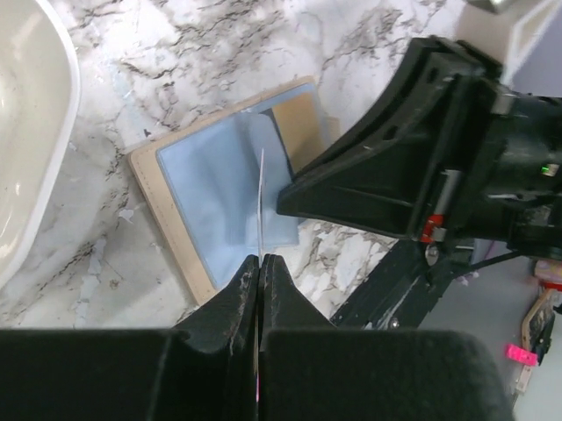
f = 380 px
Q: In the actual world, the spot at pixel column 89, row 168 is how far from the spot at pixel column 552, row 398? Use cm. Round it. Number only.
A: 276
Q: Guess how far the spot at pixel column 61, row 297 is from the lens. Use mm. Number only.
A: 189
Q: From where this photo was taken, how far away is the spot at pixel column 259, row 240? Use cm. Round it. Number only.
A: 26
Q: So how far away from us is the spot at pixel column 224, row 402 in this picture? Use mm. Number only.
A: 56
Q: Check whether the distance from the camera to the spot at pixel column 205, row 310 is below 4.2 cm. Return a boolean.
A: False
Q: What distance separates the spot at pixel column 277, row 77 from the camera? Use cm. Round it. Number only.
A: 27
